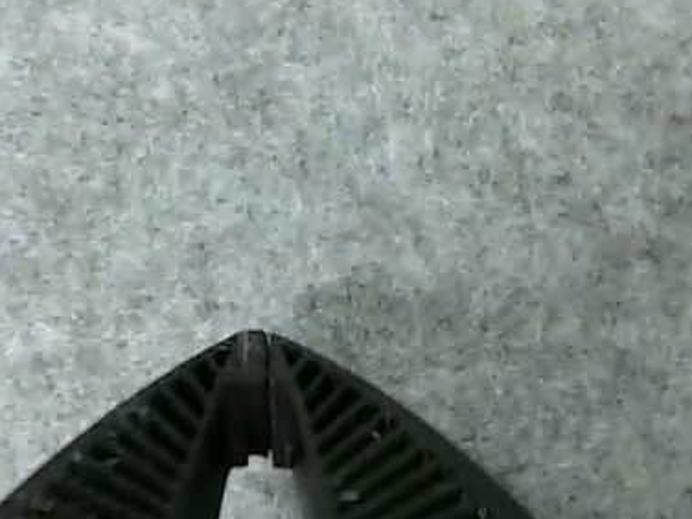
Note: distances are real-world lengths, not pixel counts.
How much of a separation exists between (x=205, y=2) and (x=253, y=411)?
67mm

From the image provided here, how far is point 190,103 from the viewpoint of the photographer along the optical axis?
0.137 meters

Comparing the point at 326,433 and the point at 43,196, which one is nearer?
the point at 326,433

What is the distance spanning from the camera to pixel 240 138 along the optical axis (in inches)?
5.33

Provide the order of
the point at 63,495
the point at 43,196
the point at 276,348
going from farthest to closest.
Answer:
the point at 43,196, the point at 276,348, the point at 63,495

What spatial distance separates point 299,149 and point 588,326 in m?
0.052

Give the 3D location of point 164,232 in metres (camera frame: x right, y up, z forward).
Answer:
(-0.030, 0.004, 0.137)

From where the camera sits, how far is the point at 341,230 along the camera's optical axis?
133 mm

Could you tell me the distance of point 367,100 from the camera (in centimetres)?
13.3

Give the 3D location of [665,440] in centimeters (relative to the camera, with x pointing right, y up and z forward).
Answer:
(4.7, -2.6, 12.8)

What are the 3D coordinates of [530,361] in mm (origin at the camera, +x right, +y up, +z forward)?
(28, -15, 130)

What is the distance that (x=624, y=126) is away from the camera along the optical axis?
0.424 feet

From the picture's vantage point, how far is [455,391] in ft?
0.430

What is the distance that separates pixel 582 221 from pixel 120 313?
0.075 m

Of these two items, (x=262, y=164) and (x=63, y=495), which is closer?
(x=63, y=495)

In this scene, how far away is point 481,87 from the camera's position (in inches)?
5.18

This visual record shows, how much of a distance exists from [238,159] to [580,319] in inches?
2.32

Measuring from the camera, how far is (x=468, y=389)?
131 mm

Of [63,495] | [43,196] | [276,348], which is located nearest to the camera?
[63,495]

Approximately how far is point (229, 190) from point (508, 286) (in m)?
0.047

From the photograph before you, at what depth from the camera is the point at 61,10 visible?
14.0 cm

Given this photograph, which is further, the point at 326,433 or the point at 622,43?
the point at 622,43
